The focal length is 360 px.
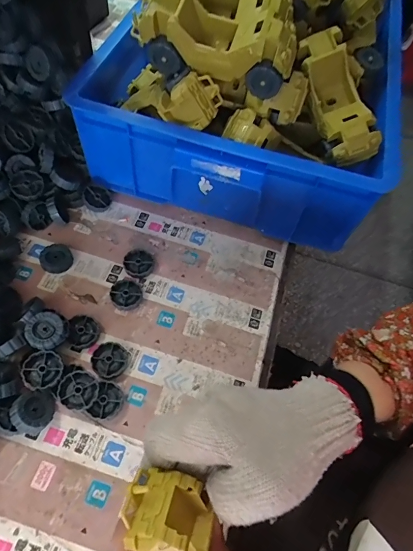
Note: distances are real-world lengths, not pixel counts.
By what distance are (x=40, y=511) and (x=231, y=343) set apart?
9.79 inches

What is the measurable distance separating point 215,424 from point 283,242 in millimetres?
321

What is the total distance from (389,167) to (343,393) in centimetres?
26.3

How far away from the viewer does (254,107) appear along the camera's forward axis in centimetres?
41.9

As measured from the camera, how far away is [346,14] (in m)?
0.45

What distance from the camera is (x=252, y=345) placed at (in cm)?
43.3

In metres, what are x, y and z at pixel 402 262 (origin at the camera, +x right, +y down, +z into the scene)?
(0.683, -0.044, 1.244)

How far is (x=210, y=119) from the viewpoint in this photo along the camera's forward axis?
1.334 ft

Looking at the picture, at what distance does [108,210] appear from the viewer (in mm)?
509

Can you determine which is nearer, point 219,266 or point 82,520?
point 82,520

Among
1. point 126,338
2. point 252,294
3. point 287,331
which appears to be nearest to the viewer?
point 126,338

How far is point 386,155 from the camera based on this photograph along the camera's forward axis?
400mm

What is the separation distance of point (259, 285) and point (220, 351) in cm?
10.8

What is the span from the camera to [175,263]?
1.572ft

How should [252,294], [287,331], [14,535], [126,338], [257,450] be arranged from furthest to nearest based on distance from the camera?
1. [287,331]
2. [252,294]
3. [126,338]
4. [14,535]
5. [257,450]

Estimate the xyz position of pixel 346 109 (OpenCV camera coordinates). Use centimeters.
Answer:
(16.0, -18.9, 40.8)

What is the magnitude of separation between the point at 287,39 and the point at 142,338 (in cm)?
35.1

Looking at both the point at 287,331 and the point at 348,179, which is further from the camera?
the point at 287,331

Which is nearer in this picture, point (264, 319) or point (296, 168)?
point (296, 168)

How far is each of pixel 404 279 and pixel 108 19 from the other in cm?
118.9

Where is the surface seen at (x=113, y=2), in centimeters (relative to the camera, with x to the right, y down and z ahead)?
(-19.8, -58.3, 76.4)

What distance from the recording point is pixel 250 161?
0.40 metres

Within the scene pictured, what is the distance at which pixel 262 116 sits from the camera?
0.42 metres
